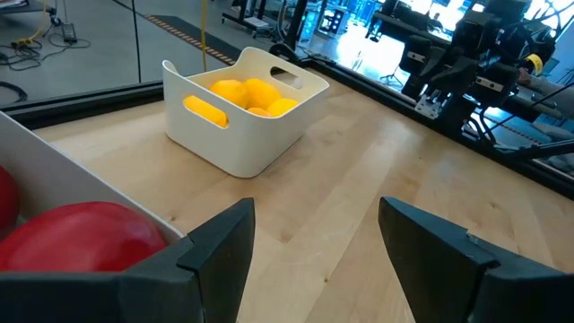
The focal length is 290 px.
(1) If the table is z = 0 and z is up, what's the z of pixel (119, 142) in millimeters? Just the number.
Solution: 0
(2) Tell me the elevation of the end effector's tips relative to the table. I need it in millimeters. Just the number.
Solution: 127
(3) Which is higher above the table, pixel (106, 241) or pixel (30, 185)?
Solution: pixel (106, 241)
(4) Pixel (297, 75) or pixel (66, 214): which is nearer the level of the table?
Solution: pixel (297, 75)
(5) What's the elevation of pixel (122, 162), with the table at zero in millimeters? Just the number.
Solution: 0
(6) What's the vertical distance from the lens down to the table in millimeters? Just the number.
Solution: 199
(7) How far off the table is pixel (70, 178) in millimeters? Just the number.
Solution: 72
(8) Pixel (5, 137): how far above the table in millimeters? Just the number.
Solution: 70
